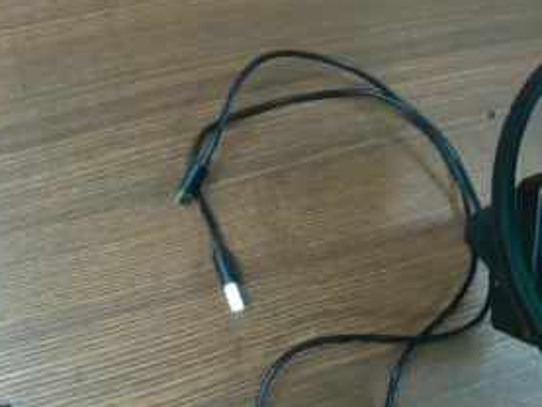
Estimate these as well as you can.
(1) How far into the scene is the spot at pixel (49,310), counting from the camera? I need it in cm. Reply in plain English.
Solution: The depth of the spot at pixel (49,310) is 29.4cm.
(2) The spot at pixel (429,214) is how far from the camera? I need it in cm. Reply in plain English.
Solution: The distance from the camera to the spot at pixel (429,214) is 35.1cm.
(3) How much distance separates the camera from the spot at pixel (57,28)? I need it in cm. Reply in plain English.
Solution: In camera coordinates, the spot at pixel (57,28) has a depth of 33.5cm.
(4) What's the z-distance of the spot at pixel (468,347) from the camera? I need it in cm. Reply in plain English.
Solution: The camera depth at the spot at pixel (468,347) is 33.4cm.
(5) Depth of the spot at pixel (47,224) from the viewer? I need it in cm. Reply in plain English.
Solution: The spot at pixel (47,224) sits 30.5cm from the camera.
